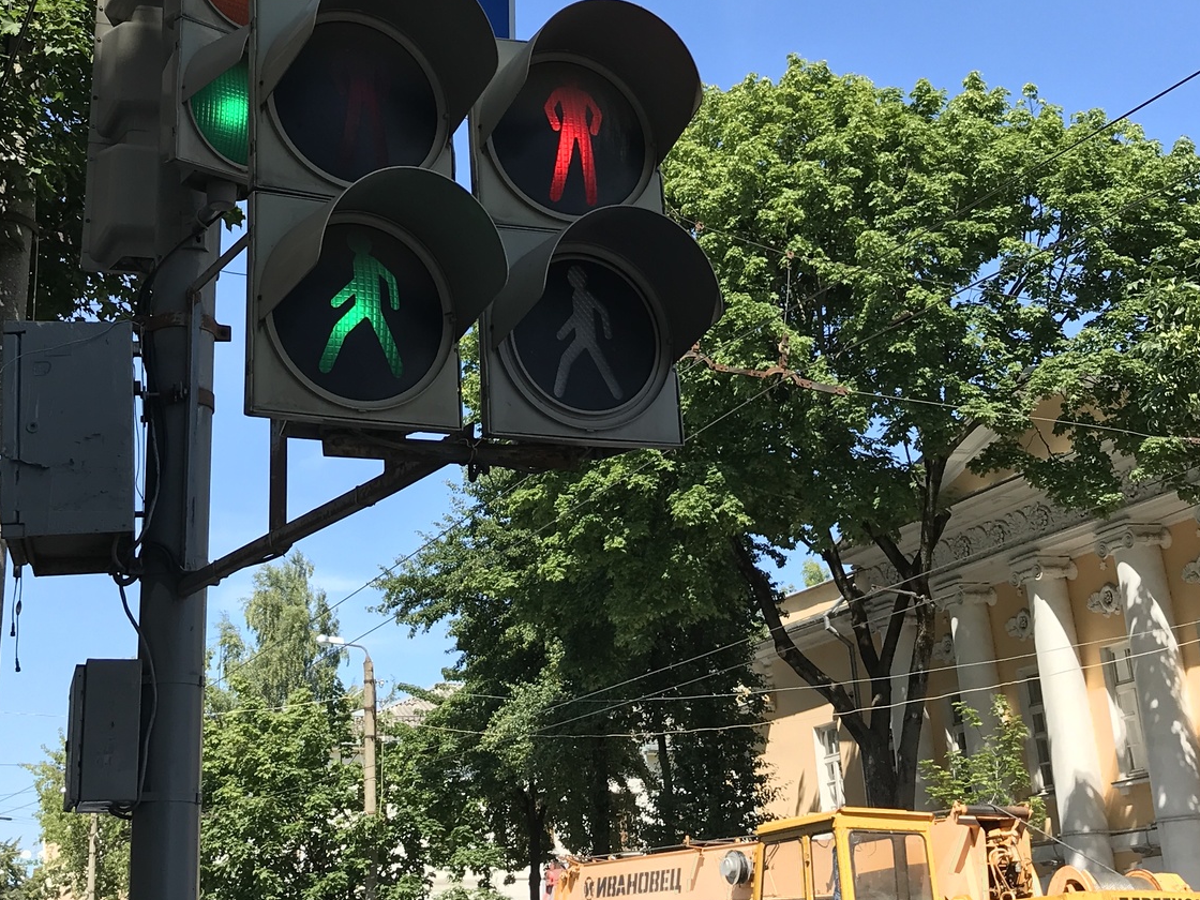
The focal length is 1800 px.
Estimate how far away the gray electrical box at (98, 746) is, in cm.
432.8
